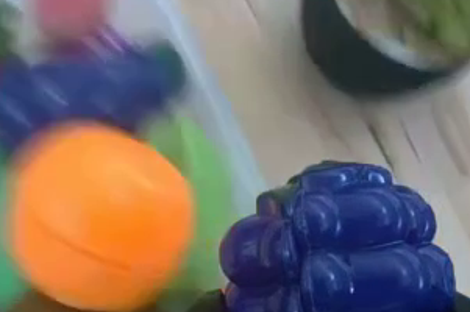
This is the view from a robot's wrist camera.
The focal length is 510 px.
I'm curious how wide the orange at [102, 198] is. Roughly 4.9 centimetres.
Where along the depth axis is the orange at [102, 198], counting from the camera? Roughly 13.1 centimetres.
